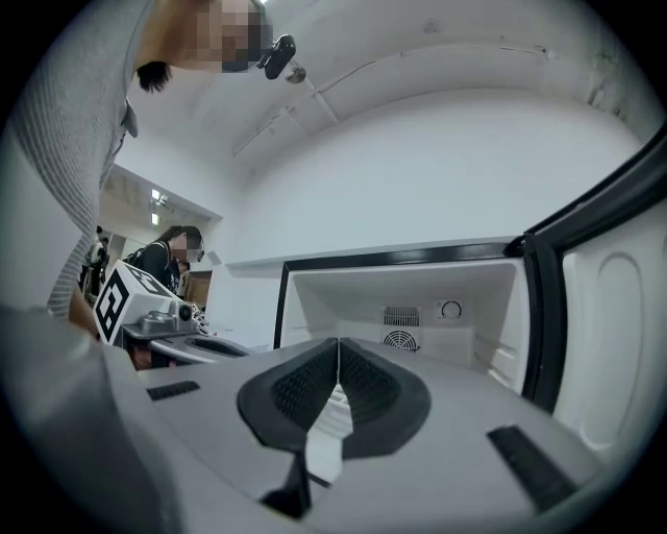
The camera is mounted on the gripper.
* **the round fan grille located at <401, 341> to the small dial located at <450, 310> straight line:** 5.5 inches
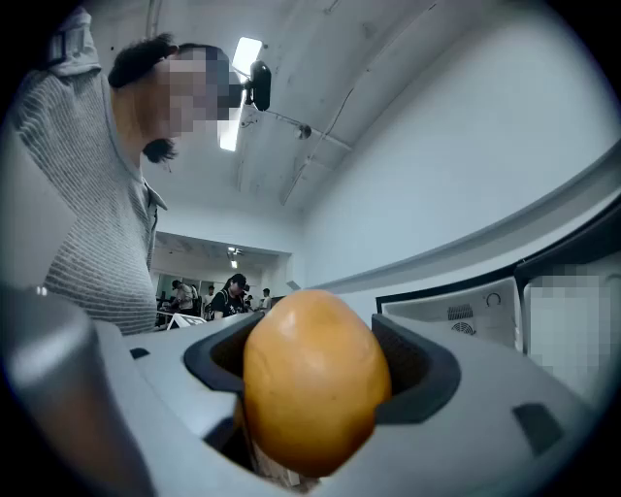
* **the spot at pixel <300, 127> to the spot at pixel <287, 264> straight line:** 83.5 inches
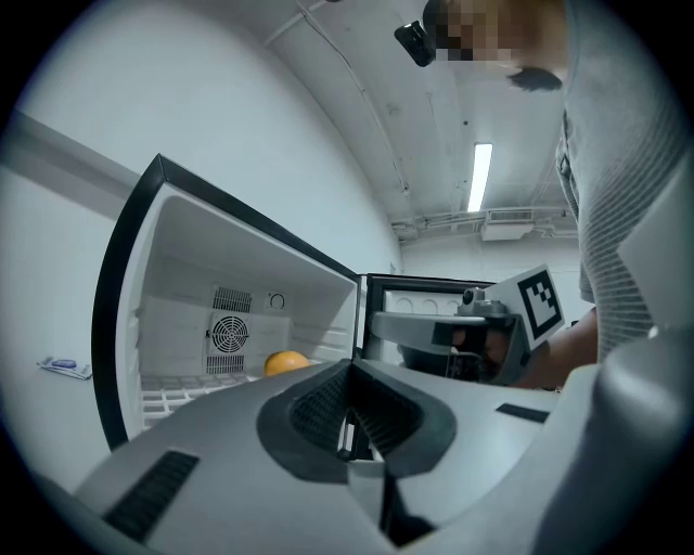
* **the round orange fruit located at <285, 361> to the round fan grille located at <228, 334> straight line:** 5.8 inches
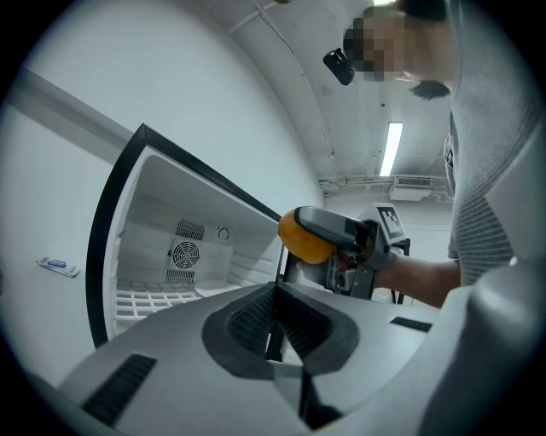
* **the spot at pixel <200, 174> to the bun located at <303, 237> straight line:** 6.7 inches
